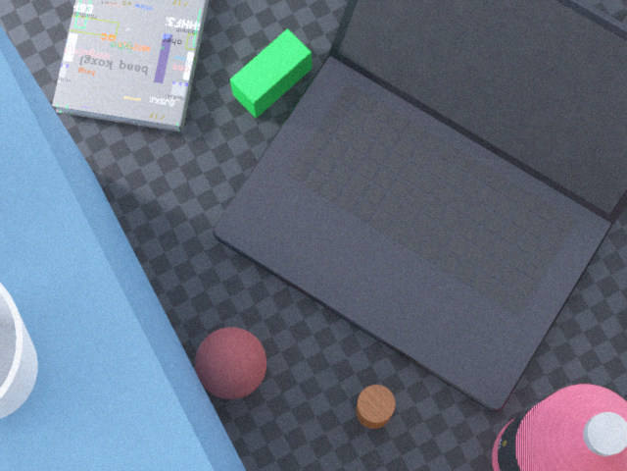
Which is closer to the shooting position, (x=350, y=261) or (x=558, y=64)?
(x=558, y=64)

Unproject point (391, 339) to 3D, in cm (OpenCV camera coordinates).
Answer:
(7.4, 9.8, 124.4)

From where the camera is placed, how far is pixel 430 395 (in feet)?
4.08

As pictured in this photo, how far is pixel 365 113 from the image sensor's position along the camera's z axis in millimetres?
1296

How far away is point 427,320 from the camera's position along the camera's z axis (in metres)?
1.25

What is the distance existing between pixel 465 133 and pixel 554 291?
0.18 meters

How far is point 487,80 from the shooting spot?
123.3 centimetres

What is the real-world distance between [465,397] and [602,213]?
223mm

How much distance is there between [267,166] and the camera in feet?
4.21

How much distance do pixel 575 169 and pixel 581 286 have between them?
0.11m

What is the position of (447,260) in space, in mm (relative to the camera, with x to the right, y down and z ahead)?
(129, 24, 1260)

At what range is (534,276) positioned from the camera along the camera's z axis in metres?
1.26

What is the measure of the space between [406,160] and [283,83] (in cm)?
14.2

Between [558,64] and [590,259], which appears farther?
[590,259]

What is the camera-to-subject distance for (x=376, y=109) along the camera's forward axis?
129.6 cm

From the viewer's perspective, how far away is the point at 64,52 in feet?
4.28
